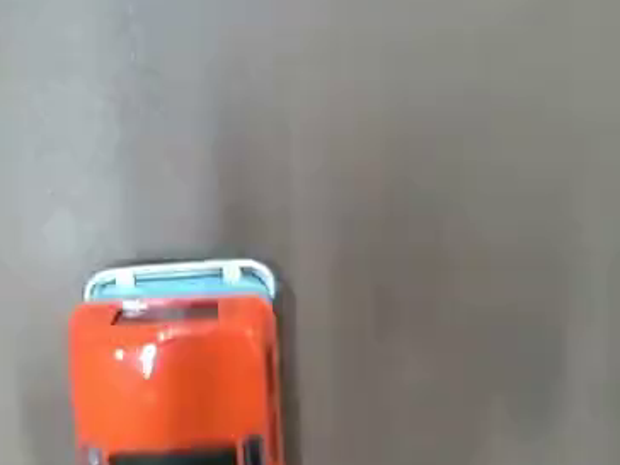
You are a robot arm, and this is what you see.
Q1. Let me know the depth of the point at (58, 132). Give it in mm.
A1. Approximately 173 millimetres.

Q2. What is the distance between the camera and the orange-and-blue bus at (179, 450), in mm?
A2. 136 millimetres from the camera.

Q3. How far would I have to move to get from the point at (499, 259) to the orange-and-blue bus at (179, 450) in a straight line, in mm?
A3. That's roughly 103 millimetres.

